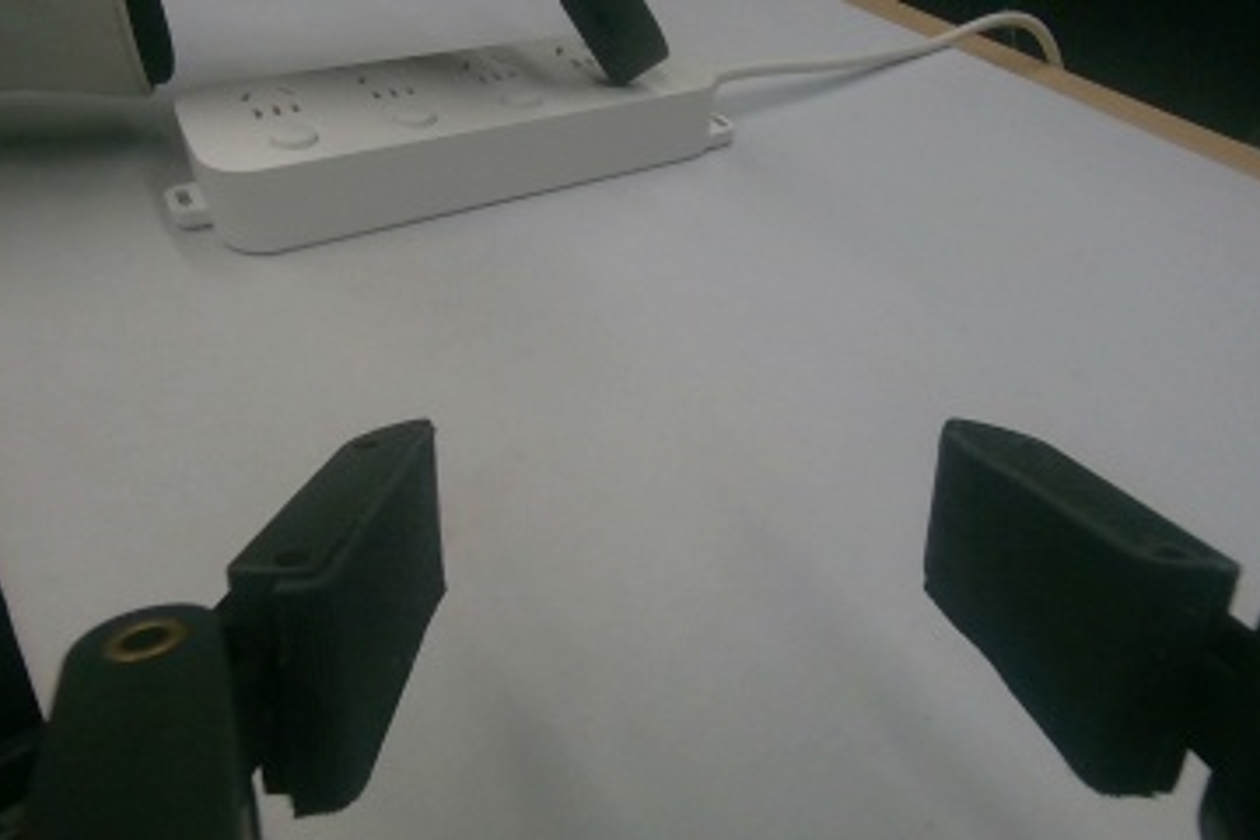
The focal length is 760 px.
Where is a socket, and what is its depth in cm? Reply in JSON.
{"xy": [341, 148], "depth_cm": 25.1}
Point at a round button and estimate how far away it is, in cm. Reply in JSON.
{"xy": [295, 134], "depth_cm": 25.4}
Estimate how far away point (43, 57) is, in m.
0.269
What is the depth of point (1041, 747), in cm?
16.1
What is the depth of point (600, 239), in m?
0.280
